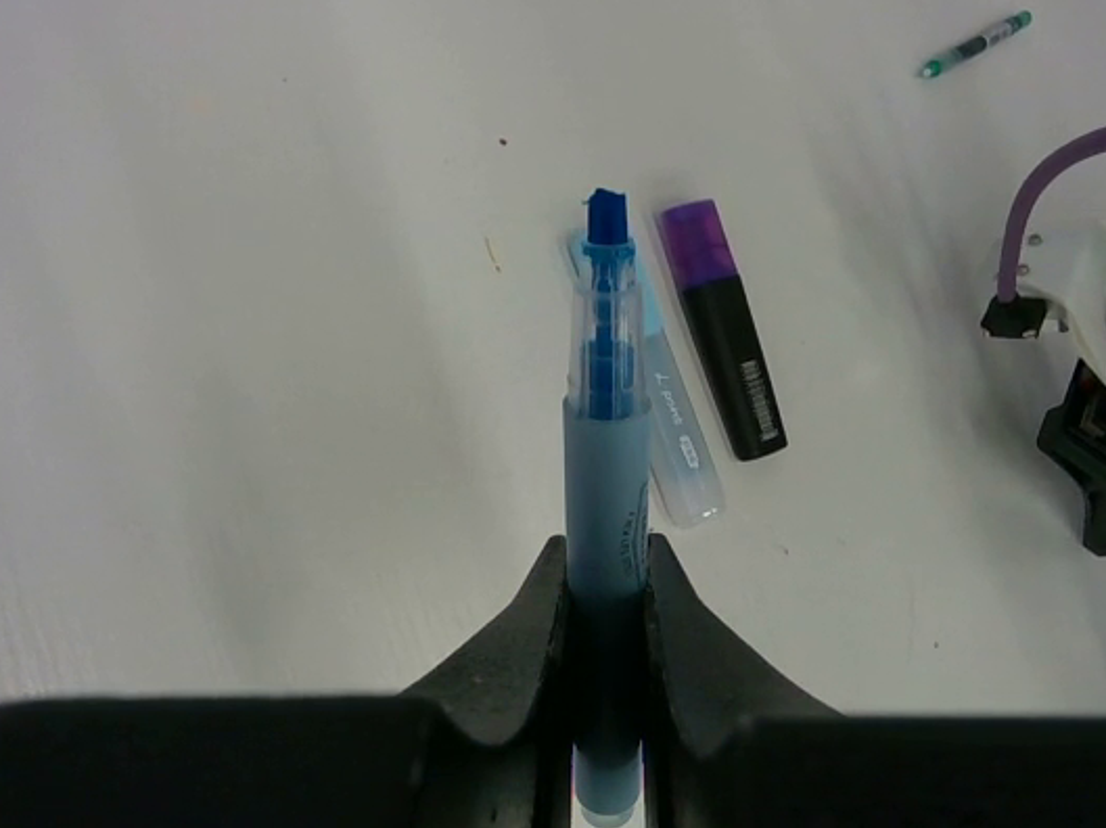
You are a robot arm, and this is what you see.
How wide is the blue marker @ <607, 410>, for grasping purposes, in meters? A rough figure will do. 0.01
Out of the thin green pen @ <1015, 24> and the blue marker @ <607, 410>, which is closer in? blue marker
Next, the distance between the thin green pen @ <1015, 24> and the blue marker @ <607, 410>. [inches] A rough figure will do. 20
